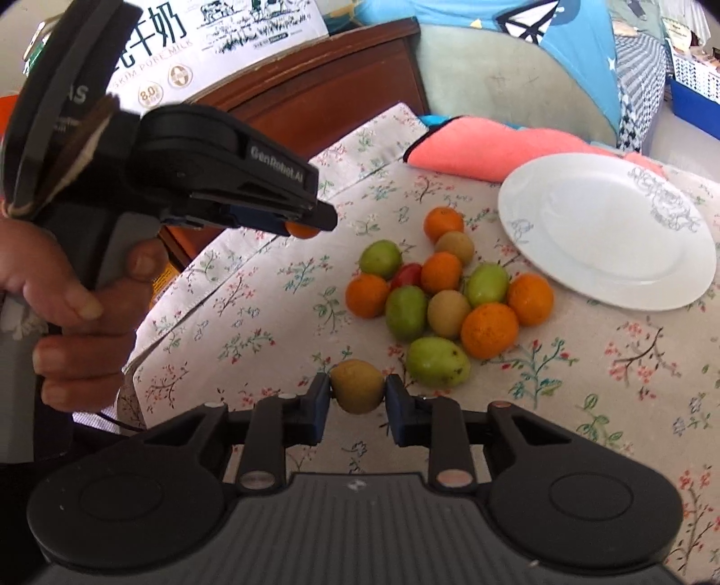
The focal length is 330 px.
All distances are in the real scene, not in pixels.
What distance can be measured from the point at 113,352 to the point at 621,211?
0.36 meters

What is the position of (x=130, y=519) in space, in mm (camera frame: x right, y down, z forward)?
(-38, 37, 38)

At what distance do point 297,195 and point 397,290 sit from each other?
0.10 meters

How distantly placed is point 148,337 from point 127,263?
240 millimetres

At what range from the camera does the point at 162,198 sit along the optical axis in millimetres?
116

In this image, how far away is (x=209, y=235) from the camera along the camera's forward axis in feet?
1.20

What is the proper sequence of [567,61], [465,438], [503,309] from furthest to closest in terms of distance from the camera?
[567,61]
[503,309]
[465,438]

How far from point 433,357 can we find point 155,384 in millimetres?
252

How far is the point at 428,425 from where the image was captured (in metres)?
0.09

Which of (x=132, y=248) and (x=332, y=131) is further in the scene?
(x=332, y=131)

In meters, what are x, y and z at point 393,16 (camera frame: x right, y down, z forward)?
(0.064, -0.473, 0.400)

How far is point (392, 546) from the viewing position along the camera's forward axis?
0.04 m

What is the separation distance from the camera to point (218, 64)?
0.31 m

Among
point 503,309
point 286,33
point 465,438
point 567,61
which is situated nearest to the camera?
point 465,438

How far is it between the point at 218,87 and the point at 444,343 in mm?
330

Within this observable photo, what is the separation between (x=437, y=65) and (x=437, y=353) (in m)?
0.49

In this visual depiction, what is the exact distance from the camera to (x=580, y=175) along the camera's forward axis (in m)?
0.26

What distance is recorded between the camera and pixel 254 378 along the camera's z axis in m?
0.24

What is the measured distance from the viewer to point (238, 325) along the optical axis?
28.5 centimetres

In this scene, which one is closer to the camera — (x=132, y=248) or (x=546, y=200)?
(x=132, y=248)

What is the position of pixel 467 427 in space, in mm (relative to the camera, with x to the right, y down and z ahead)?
(32, 36, 87)

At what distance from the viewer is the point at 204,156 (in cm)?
9.5

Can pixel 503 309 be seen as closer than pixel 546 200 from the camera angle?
Yes
